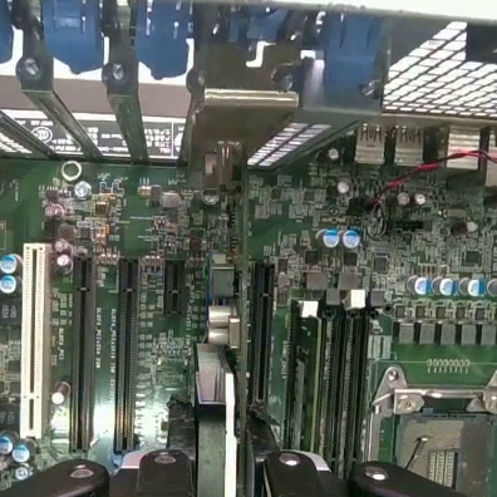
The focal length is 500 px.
Identify whichever of the gpu located at (215, 393) and the white strip located at (30, 338) lies farther from the camera.
A: the gpu B: the white strip
B
Give me the width of the white strip located at (30, 338), please.
A: 2.7cm B: 5.4cm C: 1.3cm
C
how long is the white strip located at (30, 338)
A: 8.6cm B: 40.9cm C: 18.7cm
A
Of the processor socket located at (441, 431) and the silver end bracket located at (221, 111), which lies nearer to the camera?
A: the silver end bracket B: the processor socket
A
